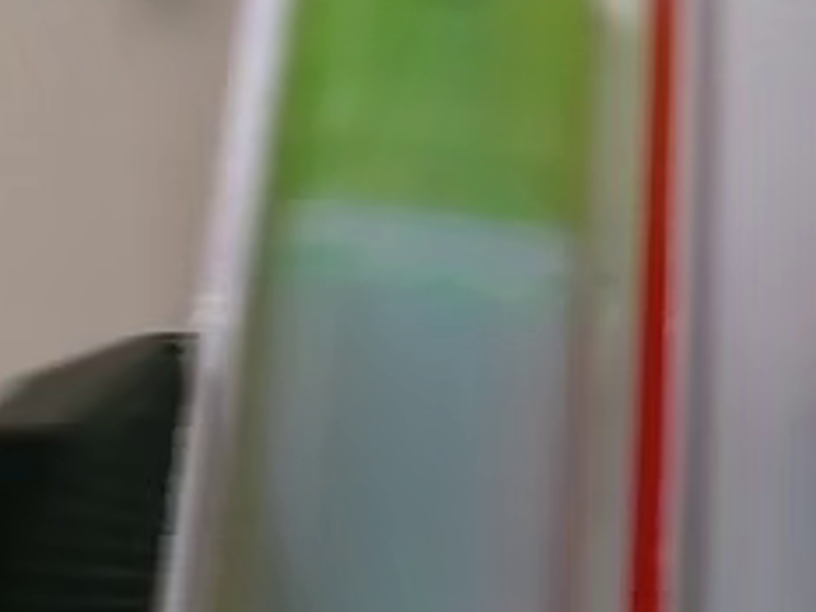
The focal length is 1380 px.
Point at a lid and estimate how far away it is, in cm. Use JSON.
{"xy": [439, 61], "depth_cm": 13.6}
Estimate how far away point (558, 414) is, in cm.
12.8
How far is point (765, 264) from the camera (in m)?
0.14
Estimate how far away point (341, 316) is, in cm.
12.7
